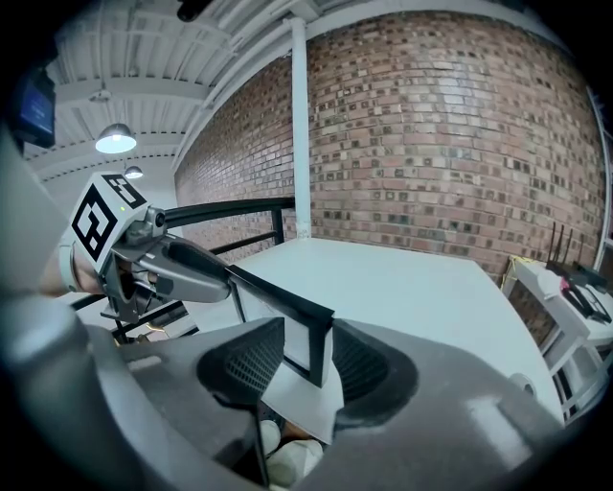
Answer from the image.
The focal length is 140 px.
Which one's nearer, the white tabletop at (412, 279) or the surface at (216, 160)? The white tabletop at (412, 279).
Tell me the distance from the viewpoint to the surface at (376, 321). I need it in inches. 9 in.
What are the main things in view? A white table, a brick wall, a white pole, hanging lamps, a gripper with black-and-white markers, and a side table with equipment on it.
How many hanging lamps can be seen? Two hanging lamps can be seen.
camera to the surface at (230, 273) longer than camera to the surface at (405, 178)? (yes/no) No.
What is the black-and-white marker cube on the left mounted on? Another grey gripper
